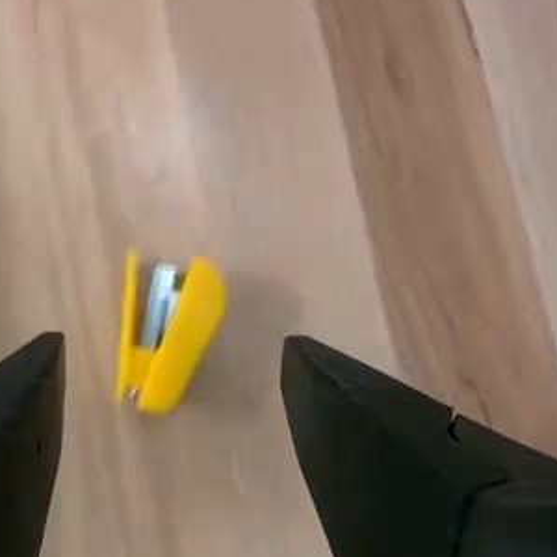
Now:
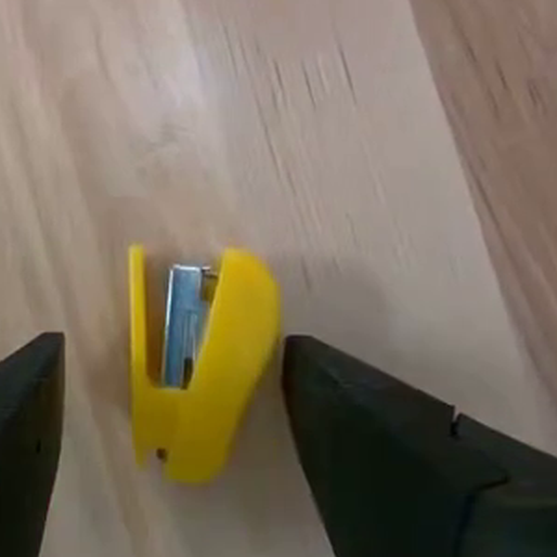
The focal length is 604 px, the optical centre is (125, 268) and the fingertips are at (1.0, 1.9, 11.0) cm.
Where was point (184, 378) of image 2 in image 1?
[157, 342]
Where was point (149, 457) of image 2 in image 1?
[126, 393]
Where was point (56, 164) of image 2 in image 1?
[80, 192]
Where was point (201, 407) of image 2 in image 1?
[166, 362]
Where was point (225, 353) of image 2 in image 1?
[187, 328]
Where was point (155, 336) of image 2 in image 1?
[139, 315]
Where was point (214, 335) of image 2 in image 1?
[180, 315]
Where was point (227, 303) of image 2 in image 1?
[191, 294]
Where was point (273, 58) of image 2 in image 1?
[242, 130]
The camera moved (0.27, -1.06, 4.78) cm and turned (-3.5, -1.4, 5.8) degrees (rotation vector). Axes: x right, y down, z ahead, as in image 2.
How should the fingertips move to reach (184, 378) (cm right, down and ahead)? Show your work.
In image 1: (157, 342)
Lens distortion: small
Corrected for the turn = (157, 342) rotated by (3.5, 1.4, -5.8) degrees = (177, 301)
Disparity in y = 301 - 378 = -77 px
Pixels from centre = 301 - 268 = 33 px
Depth = (focal length * move down - pixels from centre * move ahead) / disparity = (604 * (-1.06) - 33 * 4.78) / (-77) = (-640.24 - 157.74) / (-77) = -797.98 / (-77) = 10.4 cm
Right of the camera = (x - centre x) * depth / focal length = (184 - 125) * 10.4 / 604 = 1.0 cm
Down from the camera = (y - centre y) * depth / focal length = (378 - 268) * 10.4 / 604 = 1.9 cm
Offset = (right, down, depth) - fingertips = (1.0, 1.9, 10.4) - (1.0, 1.9, 11.0) = (0.0, 0.0, -0.6) cm
Between the fingers? yes
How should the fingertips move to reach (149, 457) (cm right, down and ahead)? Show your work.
In image 1: (126, 393)
Lens distortion: small
Corrected for the turn = (126, 393) rotated by (3.5, 1.4, -5.8) degrees = (151, 354)
Disparity in y = 354 - 457 = -103 px
Pixels from centre = 354 - 268 = 86 px
Depth = (focal length * move down - pixels from centre * move ahead) / disparity = (604 * (-1.06) - 86 * 4.78) / (-103) = (-640.24 - 411.08) / (-103) = -1051.32 / (-103) = 10.2 cm
Right of the camera = (x - centre x) * depth / focal length = (149 - 125) * 10.2 / 604 = 0.4 cm
Down from the camera = (y - centre y) * depth / focal length = (457 - 268) * 10.2 / 604 = 3.2 cm
Offset = (right, down, depth) - fingertips = (0.4, 3.2, 10.2) - (1.0, 1.9, 11.0) = (-0.6, 1.3, -0.8) cm
Between the fingers? yes
